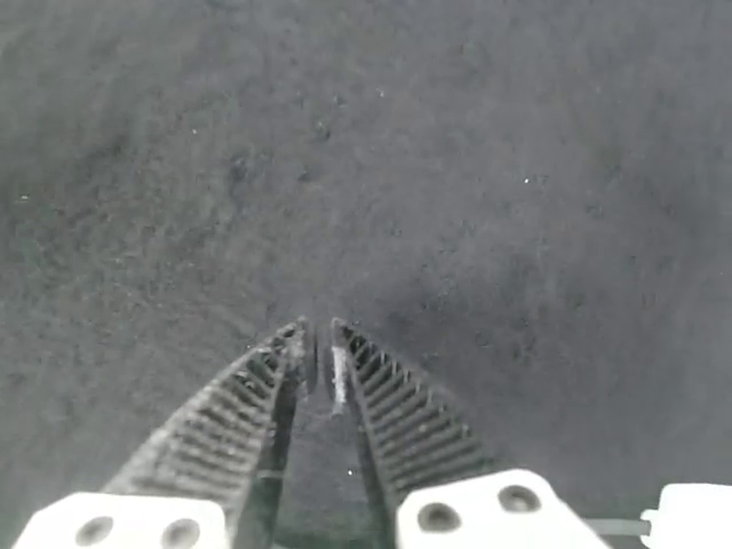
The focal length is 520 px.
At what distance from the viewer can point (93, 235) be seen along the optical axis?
147 millimetres

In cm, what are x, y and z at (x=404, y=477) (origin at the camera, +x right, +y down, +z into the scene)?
(0.7, 3.3, 8.2)

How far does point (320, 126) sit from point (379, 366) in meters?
0.076

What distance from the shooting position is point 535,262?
0.531ft

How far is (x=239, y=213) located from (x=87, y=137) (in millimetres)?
46

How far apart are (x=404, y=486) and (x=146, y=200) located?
10.9cm

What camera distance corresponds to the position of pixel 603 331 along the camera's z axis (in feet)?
0.546

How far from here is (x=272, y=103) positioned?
0.149 meters

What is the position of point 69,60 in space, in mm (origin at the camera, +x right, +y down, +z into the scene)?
(-79, -57, 142)

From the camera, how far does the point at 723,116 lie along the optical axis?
0.165 meters

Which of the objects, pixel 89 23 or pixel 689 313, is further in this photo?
pixel 689 313

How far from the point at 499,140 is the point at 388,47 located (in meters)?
0.043

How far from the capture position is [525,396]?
0.165 metres

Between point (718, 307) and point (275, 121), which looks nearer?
point (275, 121)

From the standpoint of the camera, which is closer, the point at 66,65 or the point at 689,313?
the point at 66,65

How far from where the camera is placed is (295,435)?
158mm

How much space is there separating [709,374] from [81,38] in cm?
21.7

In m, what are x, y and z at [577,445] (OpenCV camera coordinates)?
(0.070, 0.058, 0.168)

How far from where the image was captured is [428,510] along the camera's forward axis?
0.075 m

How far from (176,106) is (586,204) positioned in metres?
0.125

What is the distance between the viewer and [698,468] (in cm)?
17.4
